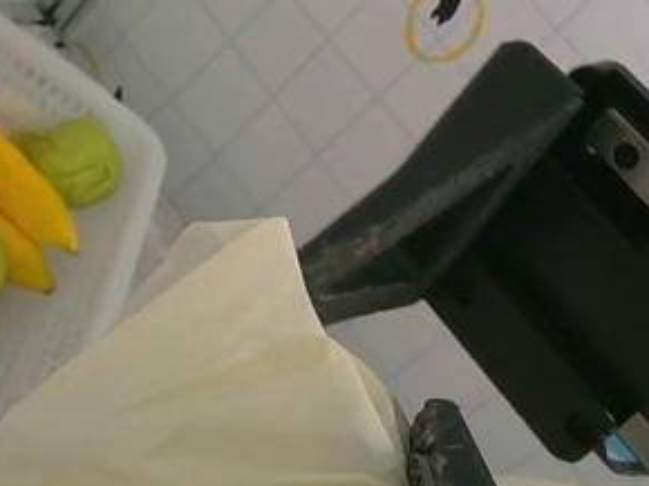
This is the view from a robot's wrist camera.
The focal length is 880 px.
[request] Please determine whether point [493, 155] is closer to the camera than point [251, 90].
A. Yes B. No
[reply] A
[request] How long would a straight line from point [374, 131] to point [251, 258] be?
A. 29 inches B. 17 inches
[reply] A
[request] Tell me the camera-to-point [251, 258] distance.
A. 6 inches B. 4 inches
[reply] B
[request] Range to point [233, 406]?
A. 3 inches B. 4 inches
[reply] B
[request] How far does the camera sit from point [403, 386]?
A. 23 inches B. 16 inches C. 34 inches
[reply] C
